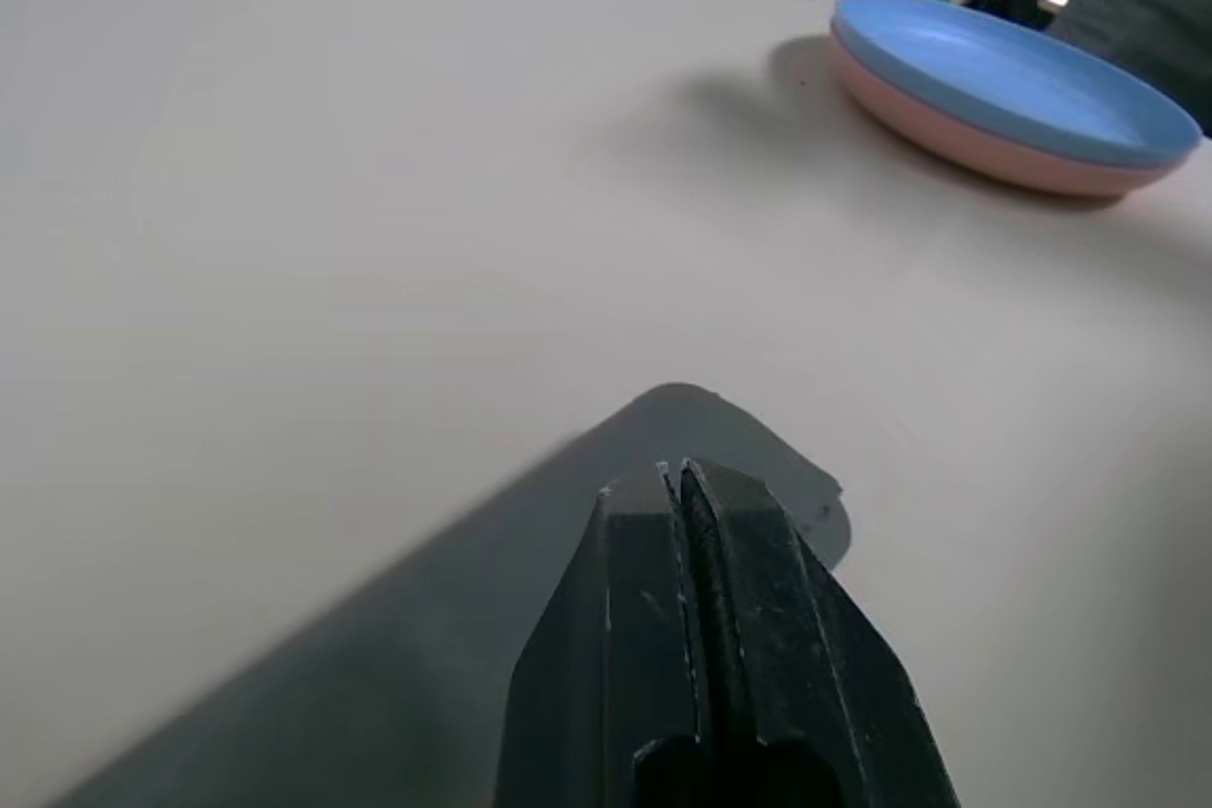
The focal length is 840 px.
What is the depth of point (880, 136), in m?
0.39
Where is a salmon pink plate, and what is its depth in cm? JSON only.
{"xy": [979, 136], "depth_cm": 34.6}
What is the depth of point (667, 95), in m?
0.38
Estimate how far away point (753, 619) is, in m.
0.07
